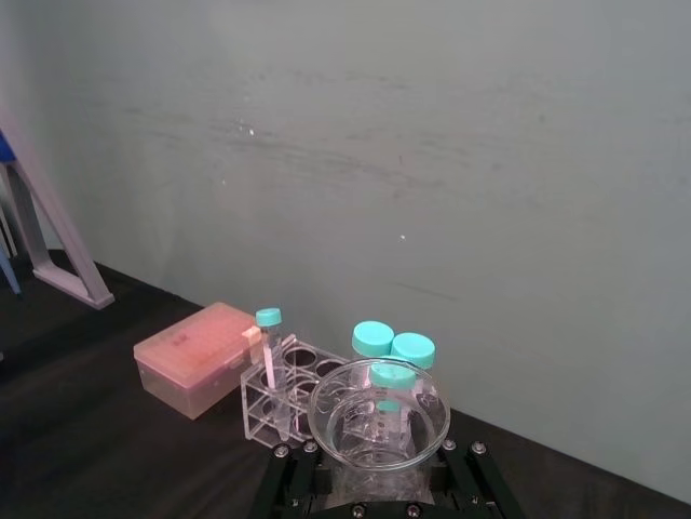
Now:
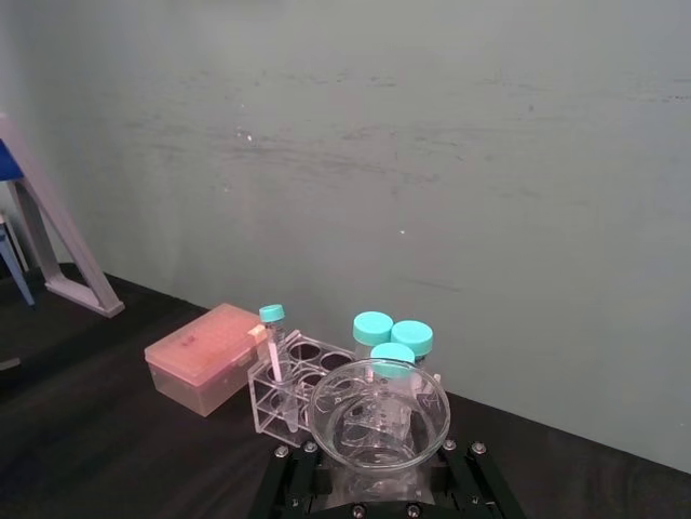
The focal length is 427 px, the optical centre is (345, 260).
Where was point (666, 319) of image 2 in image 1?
[665, 340]
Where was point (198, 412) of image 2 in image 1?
[186, 414]
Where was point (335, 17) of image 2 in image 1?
[346, 14]
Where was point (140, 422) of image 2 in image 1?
[126, 422]
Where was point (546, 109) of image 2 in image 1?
[557, 121]
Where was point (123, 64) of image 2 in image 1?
[126, 48]
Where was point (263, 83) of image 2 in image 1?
[269, 77]
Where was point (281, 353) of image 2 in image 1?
[276, 358]
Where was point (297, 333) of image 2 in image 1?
[293, 338]
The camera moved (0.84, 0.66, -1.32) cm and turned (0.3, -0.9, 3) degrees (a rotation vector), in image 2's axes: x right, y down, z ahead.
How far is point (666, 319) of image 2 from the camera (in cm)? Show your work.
Match in image 1: (665, 340)
Lens distortion: small
Corrected for the turn = (665, 340) rotated by (-0.3, 0.9, -3) degrees = (680, 326)
Shift in x = 680 - 666 = 14 px
Pixels from centre = 680 - 345 = 335 px
Depth = (focal length * move right - pixels from centre * move ahead) / shift = (427 * 0.84 - 335 * (-1.32)) / 14 = (358.68 - (-442.2)) / 14 = 800.88 / 14 = 57.2 cm
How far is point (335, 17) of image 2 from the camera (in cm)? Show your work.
Match in image 1: (346, 14)
Lens distortion: small
Corrected for the turn = (346, 14) rotated by (-0.3, 0.9, -3) degrees = (340, 17)
Shift in x = 340 - 335 = 5 px, too small to triangulate
Depth by eye: about 64.6 cm
